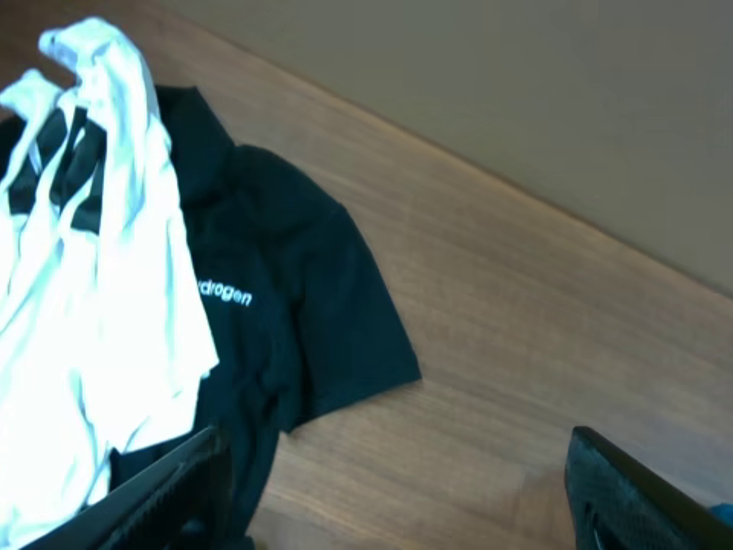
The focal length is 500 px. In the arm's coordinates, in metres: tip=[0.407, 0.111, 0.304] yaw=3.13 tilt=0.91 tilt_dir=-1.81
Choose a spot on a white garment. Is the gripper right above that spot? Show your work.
White garment: pixel (58, 375)
Spot straight below the gripper: (286, 485)
Offset right in the picture ≈ -0.162 m
Offset up in the picture ≈ 0.066 m
Picture right, in the arm's axes = (cos(yaw), sin(yaw)) = (cos(3.13), sin(3.13)) = (-1.000, 0.012)
Picture up, in the arm's axes = (-sin(yaw), cos(yaw)) = (-0.012, -1.000)
Move = offset right × picture right + offset up × picture up = -0.162 × (-1.000, 0.012) + 0.066 × (-0.012, -1.000) = (0.161, -0.068) m
Target = tip + move = (0.407, 0.111) + (0.161, -0.068) = (0.568, 0.043) m
Length of the move = √(0.161² + (-0.068)²) = 0.175 m
Lined up (within 0.02 m)? 0.175 ≥ 0.02, so no
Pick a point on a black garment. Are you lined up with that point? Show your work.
Black garment: pixel (313, 344)
Spot straight below the gripper: (286, 485)
Offset right in the picture ≈ 0.012 m
Offset up in the picture ≈ 0.110 m
Picture right, in the arm's axes = (cos(yaw), sin(yaw)) = (cos(3.13), sin(3.13)) = (-1.000, 0.012)
Picture up, in the arm's axes = (-sin(yaw), cos(yaw)) = (-0.012, -1.000)
Move = offset right × picture right + offset up × picture up = 0.012 × (-1.000, 0.012) + 0.110 × (-0.012, -1.000) = (-0.013, -0.110) m
Target = tip + move = (0.407, 0.111) + (-0.013, -0.110) = (0.394, 0.001) m
Length of the move = √((-0.013)² + (-0.110)²) = 0.111 m
Lined up (within 0.02 m)? 0.111 ≥ 0.02, so no
